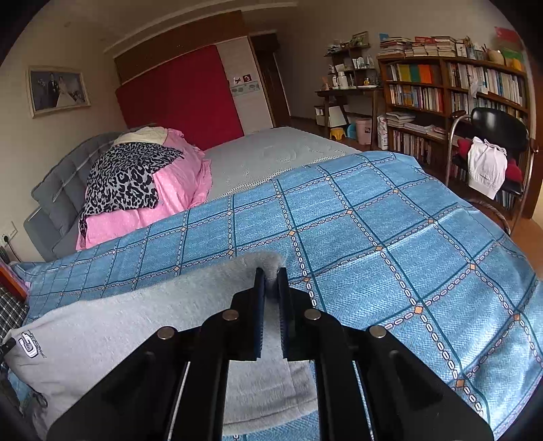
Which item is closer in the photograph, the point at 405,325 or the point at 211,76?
the point at 405,325

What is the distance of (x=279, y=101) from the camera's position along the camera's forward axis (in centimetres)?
468.7

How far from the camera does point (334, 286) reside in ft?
0.94

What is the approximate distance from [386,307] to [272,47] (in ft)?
19.03

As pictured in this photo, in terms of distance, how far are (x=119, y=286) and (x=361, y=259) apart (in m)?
0.55

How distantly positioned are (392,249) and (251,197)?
36.2 centimetres

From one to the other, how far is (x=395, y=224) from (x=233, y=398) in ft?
1.24

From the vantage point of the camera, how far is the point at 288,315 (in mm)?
79

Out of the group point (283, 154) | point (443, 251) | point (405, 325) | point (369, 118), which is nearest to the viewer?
point (405, 325)

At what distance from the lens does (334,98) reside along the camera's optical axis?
9.119 ft

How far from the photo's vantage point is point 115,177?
0.82 meters

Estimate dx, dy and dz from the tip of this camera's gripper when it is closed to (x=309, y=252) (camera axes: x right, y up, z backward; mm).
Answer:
(70, -17, -232)

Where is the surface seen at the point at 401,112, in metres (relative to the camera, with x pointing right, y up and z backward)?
(1.418, 1.180, -1.673)

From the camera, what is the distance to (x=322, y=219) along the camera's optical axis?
42.0 cm

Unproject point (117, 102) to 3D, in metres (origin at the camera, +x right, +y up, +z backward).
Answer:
(-2.508, 1.985, -2.346)

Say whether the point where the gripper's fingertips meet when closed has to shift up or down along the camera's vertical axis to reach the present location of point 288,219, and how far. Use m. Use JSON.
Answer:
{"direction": "up", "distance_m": 0.042}

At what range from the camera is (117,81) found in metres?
2.27

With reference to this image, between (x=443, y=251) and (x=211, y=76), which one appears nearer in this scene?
(x=443, y=251)

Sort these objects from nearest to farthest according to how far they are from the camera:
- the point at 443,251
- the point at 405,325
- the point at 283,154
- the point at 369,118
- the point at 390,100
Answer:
1. the point at 405,325
2. the point at 443,251
3. the point at 283,154
4. the point at 390,100
5. the point at 369,118

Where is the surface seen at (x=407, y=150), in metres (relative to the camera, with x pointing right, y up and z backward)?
(1.506, 0.787, -1.827)

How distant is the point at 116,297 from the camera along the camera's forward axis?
0.459 ft

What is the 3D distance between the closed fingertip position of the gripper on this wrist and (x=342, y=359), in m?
0.08

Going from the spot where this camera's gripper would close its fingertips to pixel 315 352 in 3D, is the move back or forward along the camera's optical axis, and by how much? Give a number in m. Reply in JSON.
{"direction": "back", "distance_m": 0.067}

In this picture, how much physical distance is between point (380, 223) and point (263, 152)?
1.41 meters

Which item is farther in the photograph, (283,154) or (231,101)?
(231,101)

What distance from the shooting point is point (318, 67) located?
9.097 ft

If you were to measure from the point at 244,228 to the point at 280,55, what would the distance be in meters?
5.36
